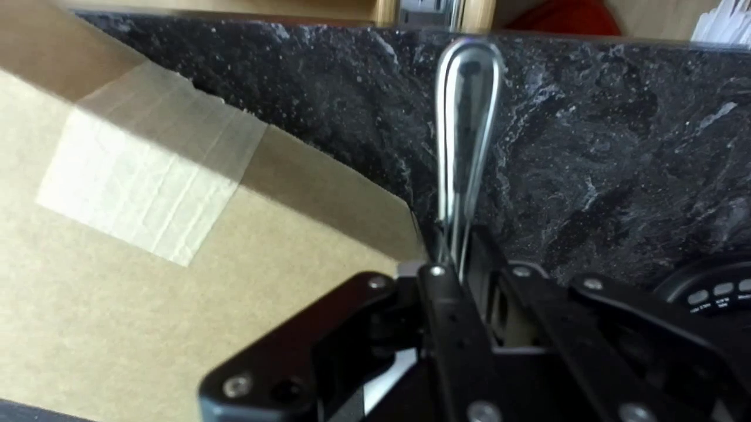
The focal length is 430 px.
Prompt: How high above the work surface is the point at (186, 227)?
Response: 8.8cm

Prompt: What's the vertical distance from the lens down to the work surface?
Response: 28.3cm

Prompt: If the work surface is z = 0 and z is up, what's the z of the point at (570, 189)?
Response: 0.0cm

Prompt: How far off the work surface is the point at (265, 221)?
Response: 8.6cm

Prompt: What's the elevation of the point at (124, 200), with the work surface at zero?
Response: 8.9cm

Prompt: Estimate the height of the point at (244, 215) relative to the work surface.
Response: 8.6cm

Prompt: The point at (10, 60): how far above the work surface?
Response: 7.9cm

